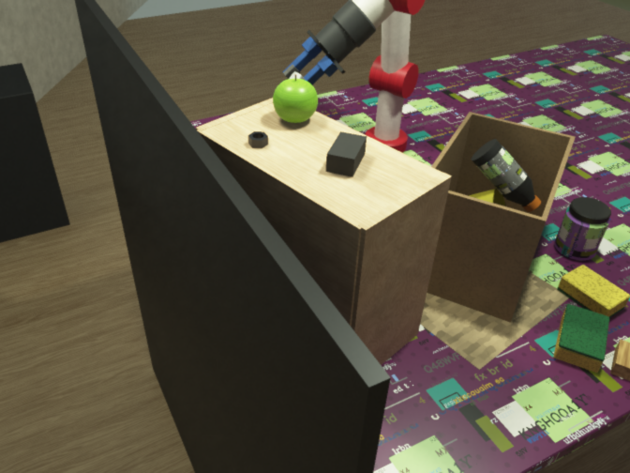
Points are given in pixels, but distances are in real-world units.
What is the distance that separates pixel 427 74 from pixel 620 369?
117.8 centimetres

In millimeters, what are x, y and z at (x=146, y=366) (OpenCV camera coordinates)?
(-594, 458, 2058)

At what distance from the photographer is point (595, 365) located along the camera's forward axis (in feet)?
3.08

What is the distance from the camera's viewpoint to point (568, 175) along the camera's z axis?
1415 mm

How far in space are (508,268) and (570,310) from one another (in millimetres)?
144

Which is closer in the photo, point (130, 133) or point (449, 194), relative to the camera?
point (449, 194)

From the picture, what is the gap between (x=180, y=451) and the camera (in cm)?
180.7

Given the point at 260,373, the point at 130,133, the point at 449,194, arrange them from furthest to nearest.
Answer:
the point at 130,133 > the point at 449,194 > the point at 260,373

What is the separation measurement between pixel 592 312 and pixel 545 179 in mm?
289

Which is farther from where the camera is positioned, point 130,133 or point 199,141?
point 130,133

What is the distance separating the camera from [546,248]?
1.19m

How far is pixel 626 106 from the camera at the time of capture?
1.72 meters

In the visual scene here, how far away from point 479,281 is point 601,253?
0.34 meters

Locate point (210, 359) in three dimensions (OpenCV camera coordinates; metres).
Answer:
(-0.181, 0.213, 1.012)

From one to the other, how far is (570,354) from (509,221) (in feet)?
0.78

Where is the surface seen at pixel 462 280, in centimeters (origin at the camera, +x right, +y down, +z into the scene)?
(25.6, 7.6, 102.4)

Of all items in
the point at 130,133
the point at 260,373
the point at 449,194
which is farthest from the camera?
the point at 130,133

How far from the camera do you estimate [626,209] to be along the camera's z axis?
4.295 feet

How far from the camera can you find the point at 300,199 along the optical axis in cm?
76.5

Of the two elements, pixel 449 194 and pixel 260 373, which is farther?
pixel 449 194

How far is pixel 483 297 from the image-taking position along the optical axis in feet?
3.36

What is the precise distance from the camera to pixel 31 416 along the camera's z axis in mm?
1883

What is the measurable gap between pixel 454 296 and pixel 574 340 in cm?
20.4
